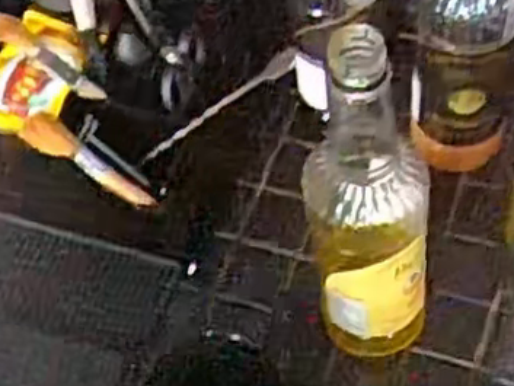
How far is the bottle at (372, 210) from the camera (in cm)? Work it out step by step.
Opposite edges: (363, 22), (363, 358)
Real size across the line of sight ~ 20.1 cm
Apparent size = 358 - 22 = 336 px
Focal length ~ 940 px
Distance = focal length * real size / apparent size = 940 * 20.1 / 336 = 56.2 cm
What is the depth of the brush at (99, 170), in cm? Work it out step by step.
Opposite edges: (23, 123), (156, 199)
Real size across the line of sight ~ 10.9 cm
Apparent size = sqrt((156 - 23)**2 + (199 - 123)**2) = 153 px
Distance = focal length * real size / apparent size = 940 * 10.9 / 153 = 67.0 cm
